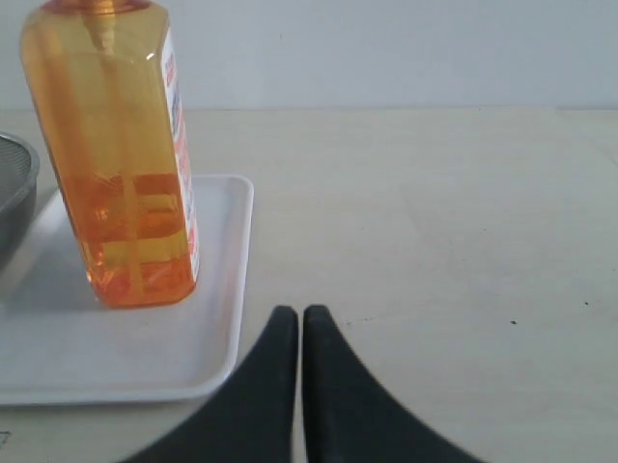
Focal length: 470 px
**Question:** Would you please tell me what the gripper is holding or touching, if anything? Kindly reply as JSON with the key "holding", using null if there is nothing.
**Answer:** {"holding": null}

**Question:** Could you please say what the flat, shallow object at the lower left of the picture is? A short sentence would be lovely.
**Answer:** It is a pale grey or white tray.

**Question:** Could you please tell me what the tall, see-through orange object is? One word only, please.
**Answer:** Bottle

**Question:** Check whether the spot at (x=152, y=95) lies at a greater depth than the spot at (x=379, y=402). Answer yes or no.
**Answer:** Yes

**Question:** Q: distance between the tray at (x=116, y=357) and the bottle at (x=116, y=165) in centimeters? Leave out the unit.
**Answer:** 13.3

